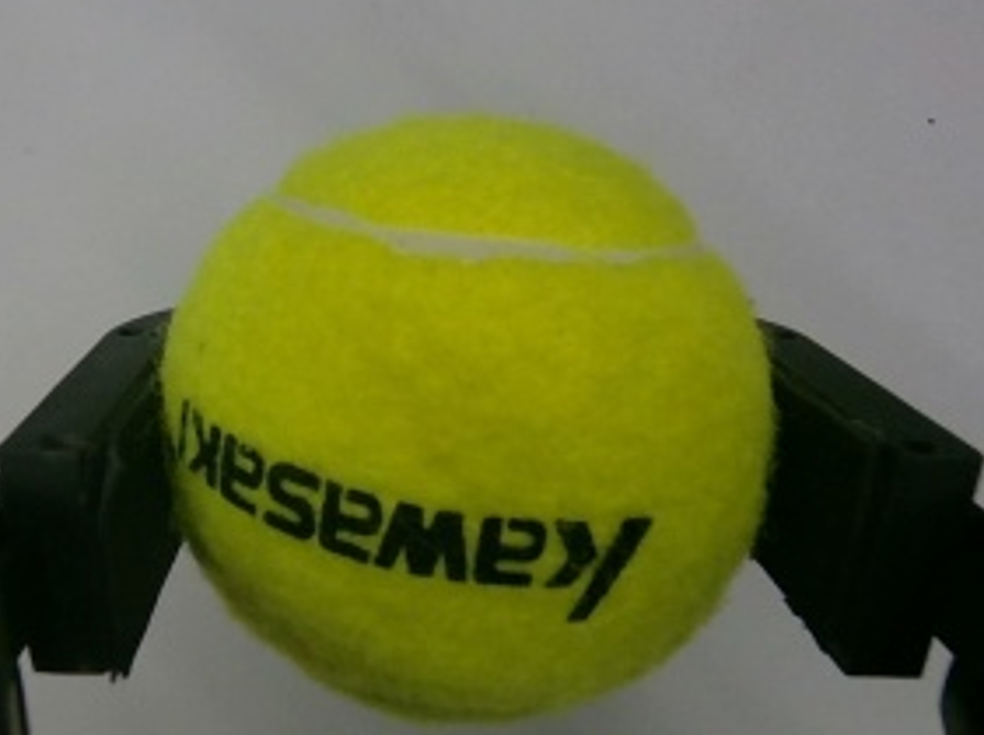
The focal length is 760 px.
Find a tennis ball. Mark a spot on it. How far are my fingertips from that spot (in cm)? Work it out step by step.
Where the fingertips would meet: at (444, 358), depth ≈ 11.2 cm
Tennis ball: at (463, 376), depth ≈ 6.3 cm
Forward = object depth - fingertip depth = 6.3 - 11.2 = -4.9 cm
Right of the fingertips ≈ -0.2 cm
Down from the fingertips ≈ -0.1 cm
Distance = √(forward² + right² + down²) = √((-4.9)² + (-0.2)² + (-0.1)²) = 4.9 cm
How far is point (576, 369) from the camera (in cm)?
6.3
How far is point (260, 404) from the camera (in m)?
0.068
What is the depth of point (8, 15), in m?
0.202
